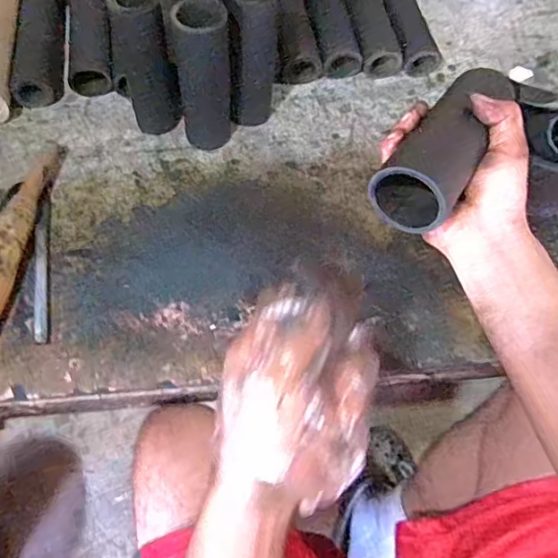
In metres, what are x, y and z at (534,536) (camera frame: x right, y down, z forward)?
(0.232, 0.233, 0.540)

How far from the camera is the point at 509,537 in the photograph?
555mm

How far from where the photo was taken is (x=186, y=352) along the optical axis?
1.695 ft

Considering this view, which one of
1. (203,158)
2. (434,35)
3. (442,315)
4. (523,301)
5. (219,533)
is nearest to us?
(219,533)

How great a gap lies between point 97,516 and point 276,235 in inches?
26.24

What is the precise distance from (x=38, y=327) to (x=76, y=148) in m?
0.236

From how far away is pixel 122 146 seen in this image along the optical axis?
24.20 inches

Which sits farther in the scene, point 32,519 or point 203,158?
point 32,519

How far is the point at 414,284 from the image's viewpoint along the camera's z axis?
56.7 cm

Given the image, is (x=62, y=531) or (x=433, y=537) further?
(x=62, y=531)

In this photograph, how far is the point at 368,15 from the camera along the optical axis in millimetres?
671

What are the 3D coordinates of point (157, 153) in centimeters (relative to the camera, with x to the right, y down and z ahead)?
(-15.1, -15.6, 61.2)

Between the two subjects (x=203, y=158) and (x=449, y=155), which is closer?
(x=449, y=155)

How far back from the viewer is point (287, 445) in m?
0.317

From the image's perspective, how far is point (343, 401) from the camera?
337 mm

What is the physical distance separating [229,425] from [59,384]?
24.2 cm

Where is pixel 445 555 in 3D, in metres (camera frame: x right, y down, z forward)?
(0.165, 0.275, 0.585)

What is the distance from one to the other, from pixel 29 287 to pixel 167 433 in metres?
0.205

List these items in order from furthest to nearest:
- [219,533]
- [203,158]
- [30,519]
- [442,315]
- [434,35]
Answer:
[30,519], [434,35], [203,158], [442,315], [219,533]

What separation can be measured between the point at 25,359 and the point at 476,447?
0.495 m

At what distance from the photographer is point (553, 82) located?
699 millimetres

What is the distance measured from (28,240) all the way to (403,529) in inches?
20.40

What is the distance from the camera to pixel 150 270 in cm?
55.1
